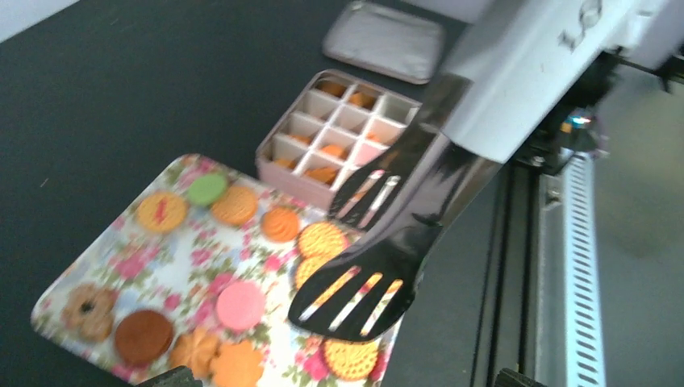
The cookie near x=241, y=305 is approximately 4.4 cm in width.
